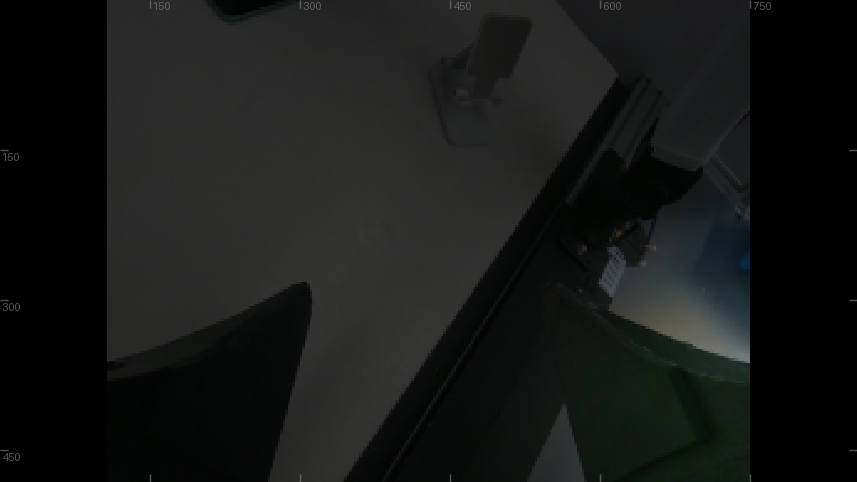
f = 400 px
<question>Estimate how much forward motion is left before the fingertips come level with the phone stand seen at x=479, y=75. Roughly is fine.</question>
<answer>34 centimetres</answer>
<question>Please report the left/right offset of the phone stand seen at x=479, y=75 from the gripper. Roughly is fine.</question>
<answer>right: 5 centimetres</answer>
